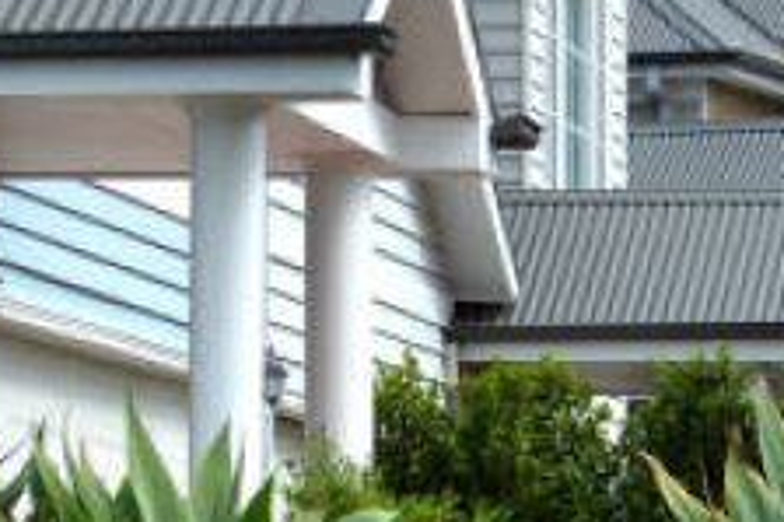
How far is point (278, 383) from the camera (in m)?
22.438
